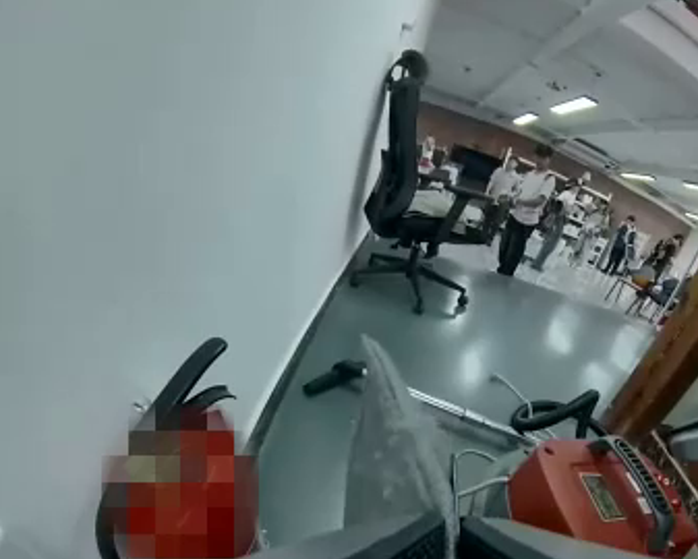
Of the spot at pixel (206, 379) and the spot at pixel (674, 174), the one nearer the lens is the spot at pixel (206, 379).
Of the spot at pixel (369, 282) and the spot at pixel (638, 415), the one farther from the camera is the spot at pixel (369, 282).
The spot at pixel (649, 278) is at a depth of 345.8 cm.
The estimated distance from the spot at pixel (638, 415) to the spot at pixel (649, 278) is 454.4 cm.
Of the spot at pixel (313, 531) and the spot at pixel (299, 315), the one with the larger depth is the spot at pixel (299, 315).
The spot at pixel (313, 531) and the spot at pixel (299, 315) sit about 60.5 cm from each other.
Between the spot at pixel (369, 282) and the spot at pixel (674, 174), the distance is 570.2 cm.
